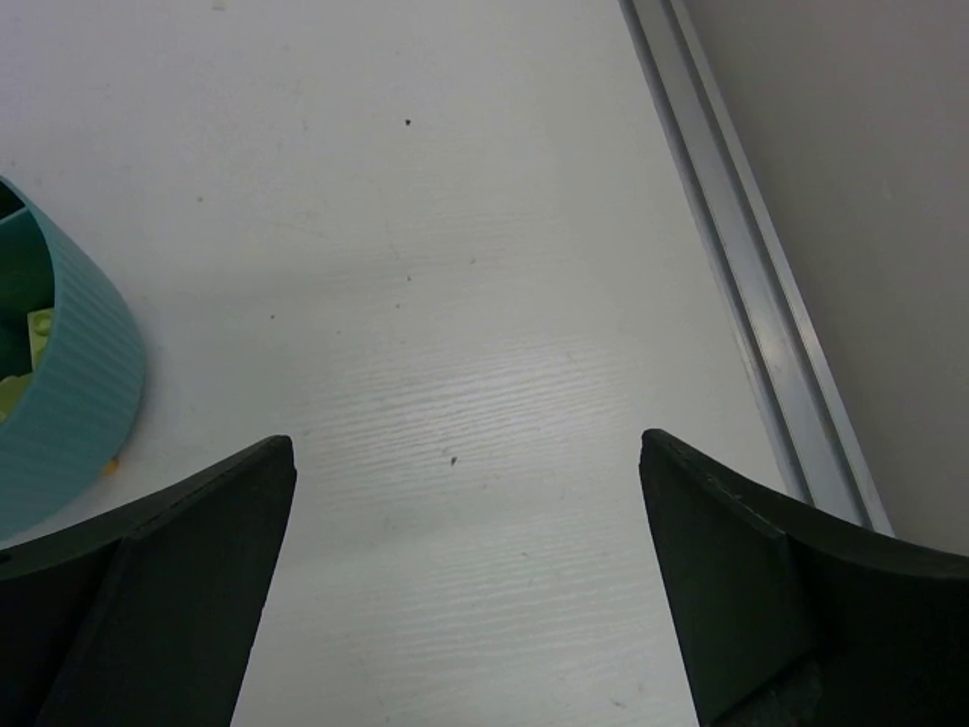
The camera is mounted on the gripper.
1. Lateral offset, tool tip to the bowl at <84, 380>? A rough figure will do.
14 cm to the left.
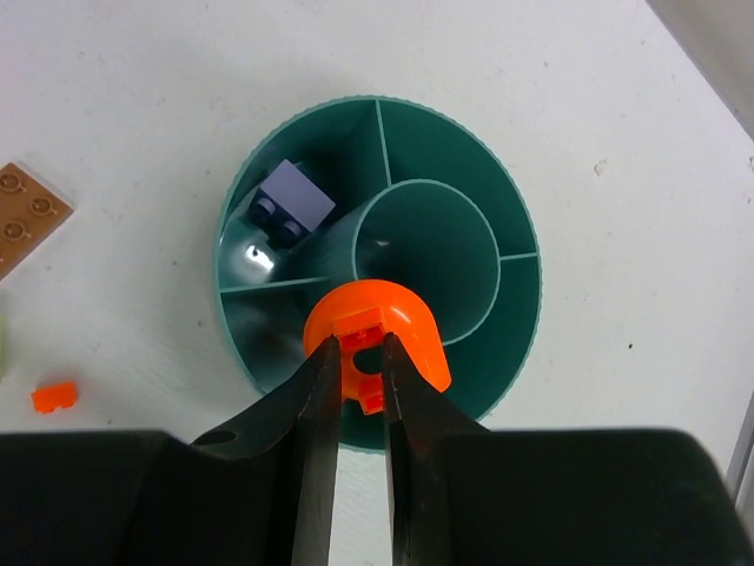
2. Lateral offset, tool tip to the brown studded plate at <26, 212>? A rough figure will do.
16 cm to the left.
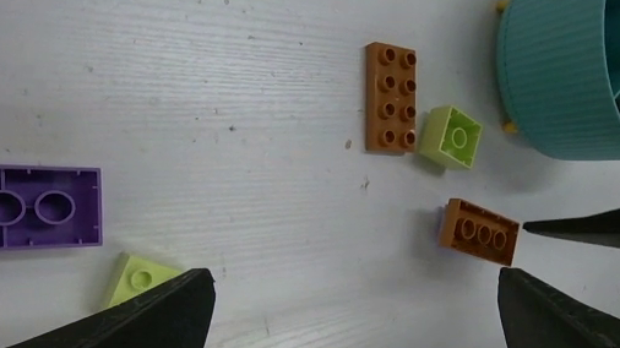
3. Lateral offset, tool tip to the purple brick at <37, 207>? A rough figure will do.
12 cm to the left.
